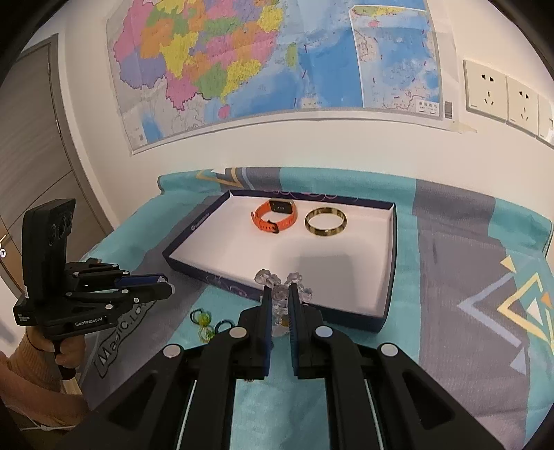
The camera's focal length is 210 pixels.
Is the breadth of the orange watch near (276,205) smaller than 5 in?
Yep
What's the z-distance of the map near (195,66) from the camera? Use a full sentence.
The depth at the map near (195,66) is 12.6 in.
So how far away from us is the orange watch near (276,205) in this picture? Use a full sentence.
The distance from the camera to the orange watch near (276,205) is 13.6 in.
